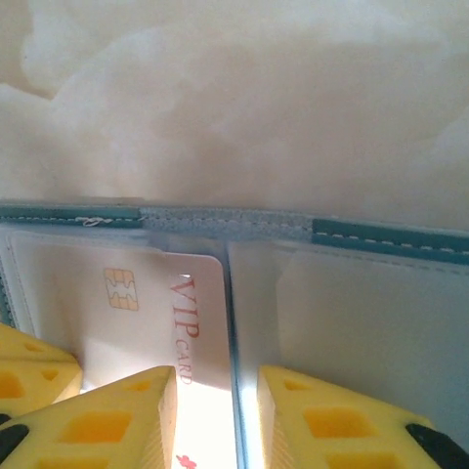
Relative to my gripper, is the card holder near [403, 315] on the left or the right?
right
